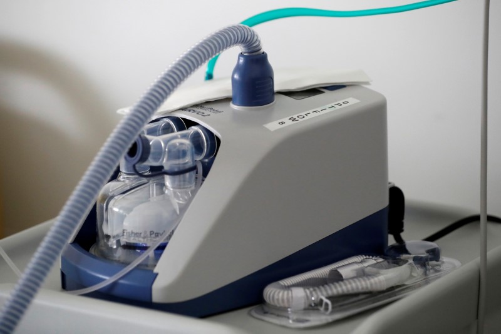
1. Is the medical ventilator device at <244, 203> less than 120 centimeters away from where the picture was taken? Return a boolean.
True
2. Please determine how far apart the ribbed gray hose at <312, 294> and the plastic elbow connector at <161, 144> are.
It comes to 17.1 centimeters.
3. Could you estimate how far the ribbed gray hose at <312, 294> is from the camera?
Estimated at 76.0 centimeters.
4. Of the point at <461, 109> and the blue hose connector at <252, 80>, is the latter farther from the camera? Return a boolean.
False
